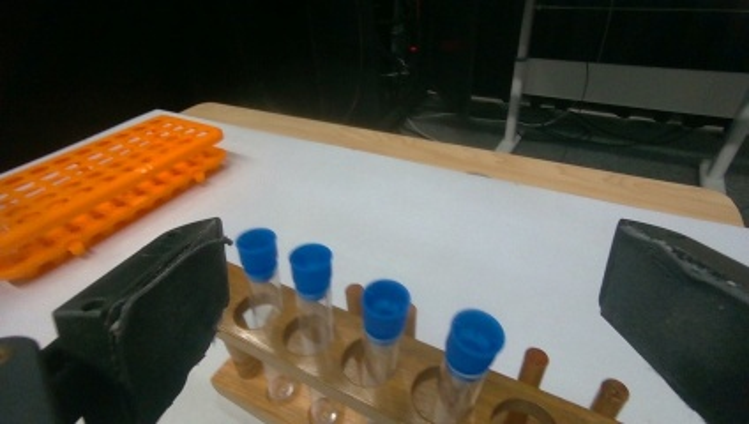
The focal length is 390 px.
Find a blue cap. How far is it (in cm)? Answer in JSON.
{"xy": [385, 297], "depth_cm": 13.2}
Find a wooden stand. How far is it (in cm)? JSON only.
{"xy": [396, 401], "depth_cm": 13.9}
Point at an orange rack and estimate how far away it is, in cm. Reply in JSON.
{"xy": [71, 198], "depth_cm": 34.3}
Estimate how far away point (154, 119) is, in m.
0.48
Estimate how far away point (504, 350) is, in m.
0.25
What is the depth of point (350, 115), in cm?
167.3
